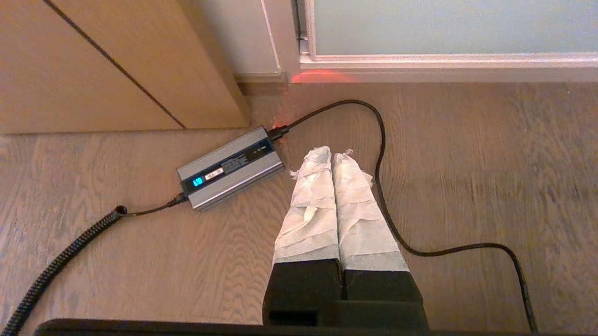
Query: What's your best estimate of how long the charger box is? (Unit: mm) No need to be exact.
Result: about 226 millimeters
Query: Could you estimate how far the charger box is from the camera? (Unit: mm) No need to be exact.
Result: about 687 millimeters
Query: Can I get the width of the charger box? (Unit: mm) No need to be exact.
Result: about 111 millimeters
